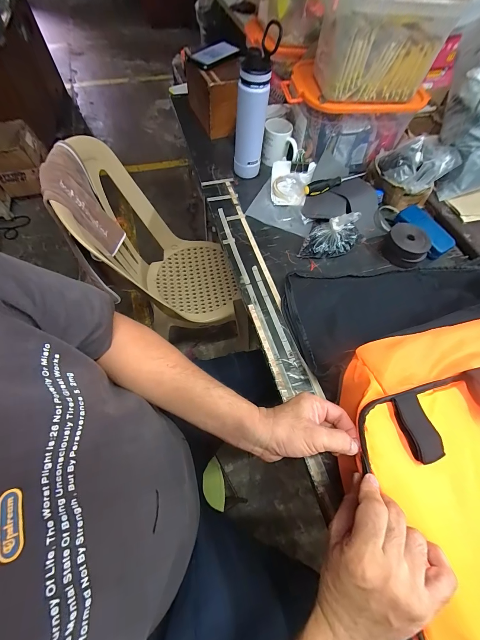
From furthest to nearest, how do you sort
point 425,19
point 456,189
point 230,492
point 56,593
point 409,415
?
point 230,492
point 456,189
point 425,19
point 409,415
point 56,593

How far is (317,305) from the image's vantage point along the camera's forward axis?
1.872ft

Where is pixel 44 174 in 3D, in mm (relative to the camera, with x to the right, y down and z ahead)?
(-411, -306, 560)

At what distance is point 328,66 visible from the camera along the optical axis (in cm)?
61.7

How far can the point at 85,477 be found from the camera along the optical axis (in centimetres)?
21.9

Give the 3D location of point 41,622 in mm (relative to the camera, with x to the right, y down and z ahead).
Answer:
(-115, 175, 154)

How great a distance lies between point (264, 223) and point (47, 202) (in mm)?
486

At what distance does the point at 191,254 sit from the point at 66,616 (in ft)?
3.300

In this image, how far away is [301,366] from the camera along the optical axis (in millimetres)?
524

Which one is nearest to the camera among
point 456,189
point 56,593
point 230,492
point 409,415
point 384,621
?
point 56,593

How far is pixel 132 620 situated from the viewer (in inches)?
8.30

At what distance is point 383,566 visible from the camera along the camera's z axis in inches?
9.02

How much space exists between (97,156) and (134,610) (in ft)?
2.989

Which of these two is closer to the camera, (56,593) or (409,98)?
(56,593)

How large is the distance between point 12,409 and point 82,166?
74.4cm

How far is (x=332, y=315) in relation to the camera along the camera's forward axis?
22.04 inches

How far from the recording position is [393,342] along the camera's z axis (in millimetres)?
438

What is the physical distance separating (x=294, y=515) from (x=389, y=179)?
1.194 m

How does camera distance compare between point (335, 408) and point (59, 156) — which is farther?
point (59, 156)

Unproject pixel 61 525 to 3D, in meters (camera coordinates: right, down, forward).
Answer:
(-0.125, 0.144, 0.186)

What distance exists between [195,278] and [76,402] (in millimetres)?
851

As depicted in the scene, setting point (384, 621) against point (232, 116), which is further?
point (232, 116)

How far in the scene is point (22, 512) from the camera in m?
0.169
